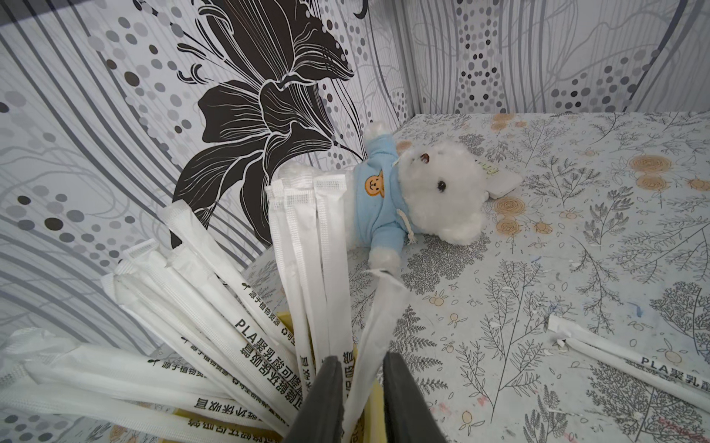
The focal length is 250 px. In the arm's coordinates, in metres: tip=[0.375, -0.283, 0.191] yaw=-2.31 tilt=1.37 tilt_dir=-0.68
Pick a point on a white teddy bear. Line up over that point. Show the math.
White teddy bear: pixel (441, 199)
Where the gripper would land: below the image
Gap right in the image ≈ 0.075 m
Gap up in the image ≈ 0.216 m
Image right, in the arm's axes = (cos(yaw), sin(yaw)) = (cos(-2.31), sin(-2.31)) = (-0.674, -0.739)
Image up, in the arm's axes = (-sin(yaw), cos(yaw)) = (0.739, -0.674)
Move = gap right · image right + gap up · image up = 0.075 · (-0.674, -0.739) + 0.216 · (0.739, -0.674) = (0.109, -0.201) m
Target = tip + move = (0.375, -0.283) + (0.109, -0.201) = (0.484, -0.484) m
Length of the move = √(0.109² + (-0.201)²) = 0.229 m
Lined up before the move (within 0.02 m)? 0.229 ≥ 0.02, so no
